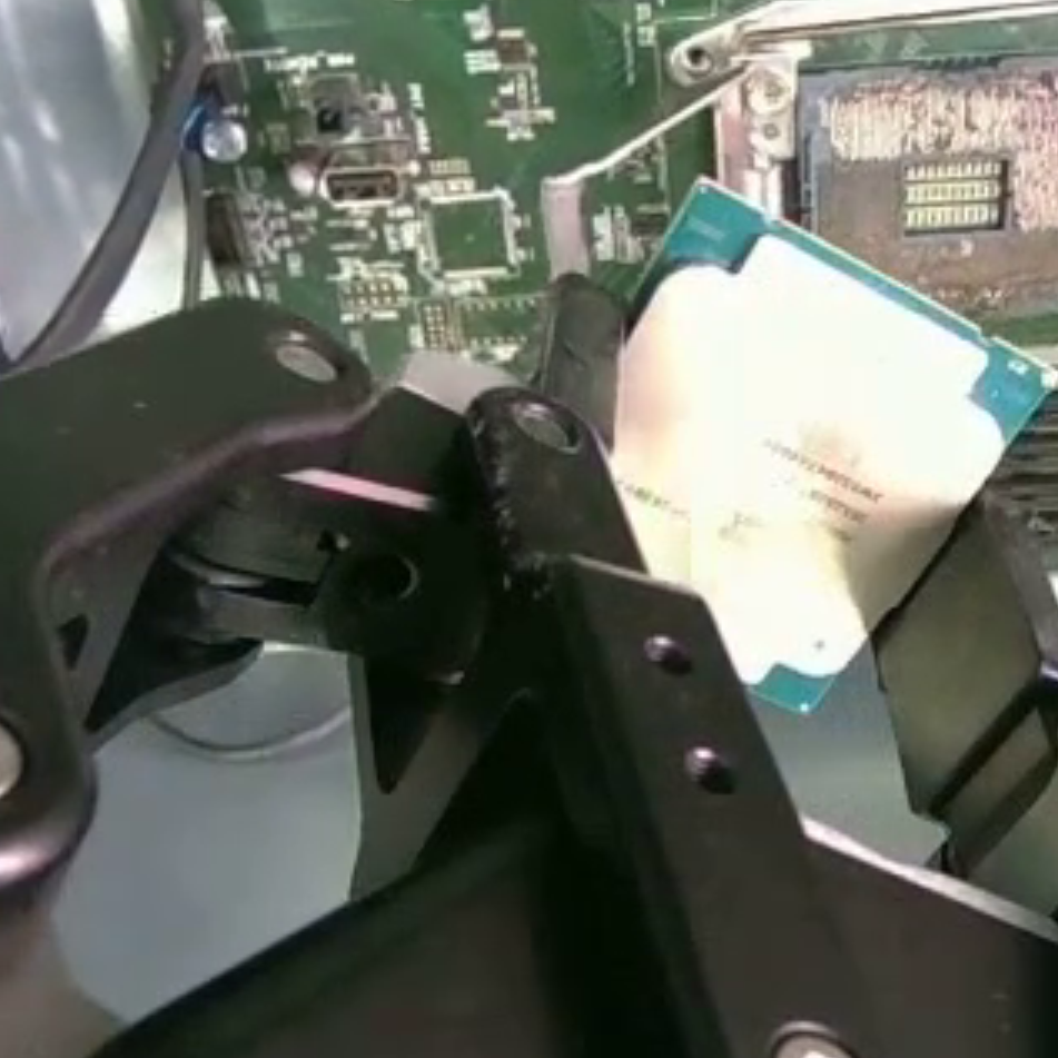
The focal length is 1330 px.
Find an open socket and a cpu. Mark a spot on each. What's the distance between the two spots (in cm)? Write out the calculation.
Open socket: pixel (959, 178), depth ≈ 24.8 cm
Cpu: pixel (799, 475), depth ≈ 14.5 cm
Gap across the image ≈ 7.1 cm
Depth gap = 24.8 - 14.5 = 10.3 cm
Straight-line distance = √(gap across the image² + depth gap²) = √(7.1² + 10.3²) = 12.5 cm
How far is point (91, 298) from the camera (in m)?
0.201
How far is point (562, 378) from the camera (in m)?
0.127
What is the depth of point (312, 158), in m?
0.241
